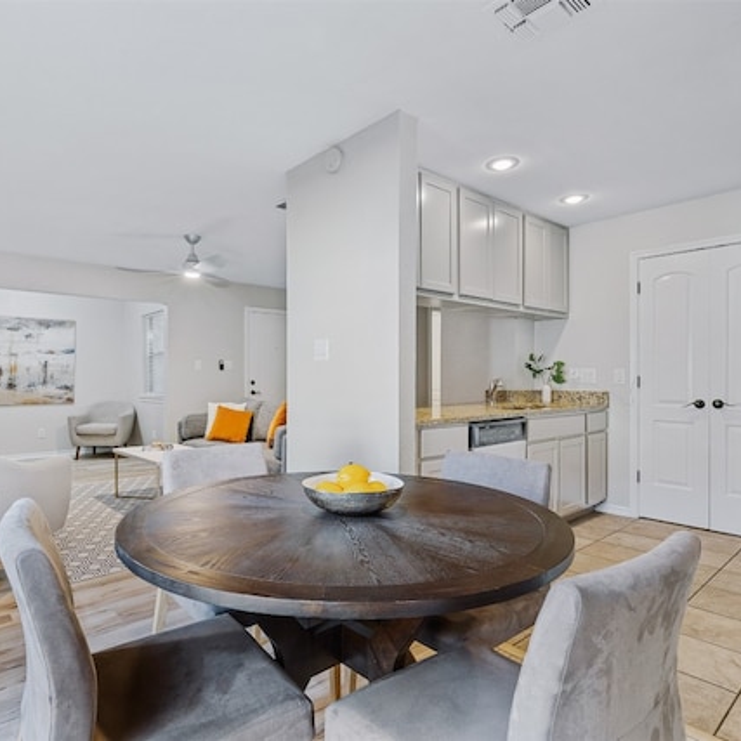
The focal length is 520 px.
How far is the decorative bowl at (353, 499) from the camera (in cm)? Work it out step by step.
Edge pixels: (302, 490), (403, 488)
Actual span ≈ 25.9 cm
Span in the image = √((403 - 302)² + (490 - 488)²) = 101 px
Distance from the camera = focal length × actual span / span in the image = 520 × 25.9 / 101 = 133.3 cm
